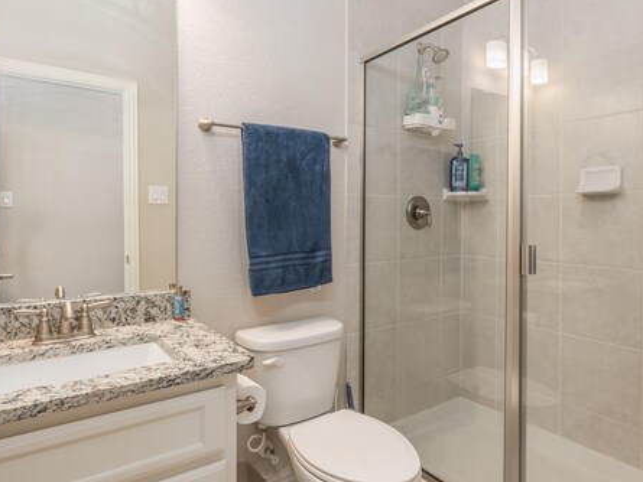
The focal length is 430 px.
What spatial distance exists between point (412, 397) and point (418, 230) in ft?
2.51

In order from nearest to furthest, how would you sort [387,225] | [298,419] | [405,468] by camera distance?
[405,468] < [298,419] < [387,225]

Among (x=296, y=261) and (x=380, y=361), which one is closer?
(x=296, y=261)

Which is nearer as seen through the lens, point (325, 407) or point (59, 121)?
point (59, 121)

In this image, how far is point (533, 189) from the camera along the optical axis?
1.47 meters

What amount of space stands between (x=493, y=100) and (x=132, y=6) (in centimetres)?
128

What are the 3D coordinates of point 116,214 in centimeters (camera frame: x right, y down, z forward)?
(-65, -9, 140)

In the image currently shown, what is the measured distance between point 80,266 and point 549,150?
160cm

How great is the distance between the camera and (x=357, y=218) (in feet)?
6.38

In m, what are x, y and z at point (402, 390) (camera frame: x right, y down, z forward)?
(0.37, 0.68, 2.01)

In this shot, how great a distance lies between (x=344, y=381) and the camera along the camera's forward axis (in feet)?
6.42

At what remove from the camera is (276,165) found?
1598mm

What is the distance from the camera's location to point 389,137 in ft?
6.31

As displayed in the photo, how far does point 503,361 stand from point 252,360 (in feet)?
3.21

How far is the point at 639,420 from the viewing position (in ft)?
5.12

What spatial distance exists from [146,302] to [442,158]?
1319 mm

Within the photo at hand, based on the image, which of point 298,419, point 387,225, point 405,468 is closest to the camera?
point 405,468

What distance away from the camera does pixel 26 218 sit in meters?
1.26

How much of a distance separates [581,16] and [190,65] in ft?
4.42

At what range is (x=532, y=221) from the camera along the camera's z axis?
4.80 feet

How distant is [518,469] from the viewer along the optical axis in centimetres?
148

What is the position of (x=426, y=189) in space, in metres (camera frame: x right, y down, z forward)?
(0.48, -0.23, 1.93)

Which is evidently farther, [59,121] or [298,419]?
[298,419]
